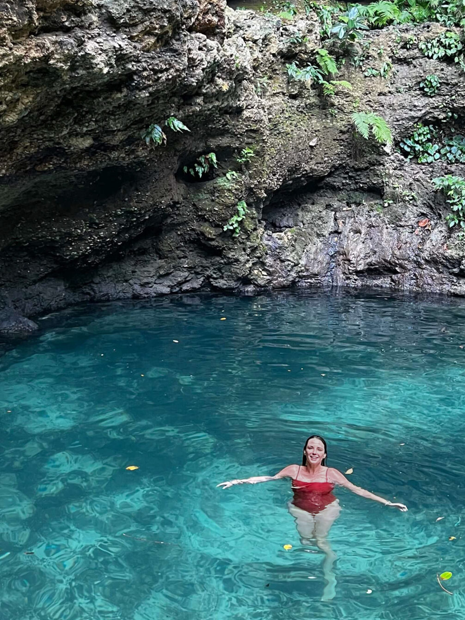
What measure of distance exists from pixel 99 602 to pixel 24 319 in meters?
6.41

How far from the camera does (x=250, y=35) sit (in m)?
12.0

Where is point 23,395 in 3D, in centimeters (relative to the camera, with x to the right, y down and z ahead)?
(-243, 98, 882)

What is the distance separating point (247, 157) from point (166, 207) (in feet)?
5.21

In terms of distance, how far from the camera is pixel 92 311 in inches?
473

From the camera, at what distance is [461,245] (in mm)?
13249

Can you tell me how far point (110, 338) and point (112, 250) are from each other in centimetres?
199

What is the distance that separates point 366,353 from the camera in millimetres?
10444

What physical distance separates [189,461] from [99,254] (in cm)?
550

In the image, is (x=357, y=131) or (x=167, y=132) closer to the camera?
(x=167, y=132)

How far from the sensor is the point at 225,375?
960 cm

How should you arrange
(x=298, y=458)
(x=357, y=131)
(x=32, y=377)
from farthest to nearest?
(x=357, y=131) → (x=32, y=377) → (x=298, y=458)

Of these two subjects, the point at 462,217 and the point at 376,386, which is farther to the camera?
the point at 462,217

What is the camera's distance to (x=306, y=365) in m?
9.94

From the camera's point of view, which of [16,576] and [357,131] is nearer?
[16,576]

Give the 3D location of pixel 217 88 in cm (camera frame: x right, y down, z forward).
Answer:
(-21, -321, 1091)

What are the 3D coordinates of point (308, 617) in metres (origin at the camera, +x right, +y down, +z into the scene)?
(0.49, 2.03, 5.26)

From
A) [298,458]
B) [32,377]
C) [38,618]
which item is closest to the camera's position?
[38,618]

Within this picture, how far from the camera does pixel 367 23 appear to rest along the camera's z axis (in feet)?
45.0

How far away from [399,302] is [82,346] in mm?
5435

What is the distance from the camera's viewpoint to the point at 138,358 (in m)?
10.1

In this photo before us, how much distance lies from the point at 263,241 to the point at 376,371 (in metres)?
4.18

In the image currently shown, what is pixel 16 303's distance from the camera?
37.6 ft
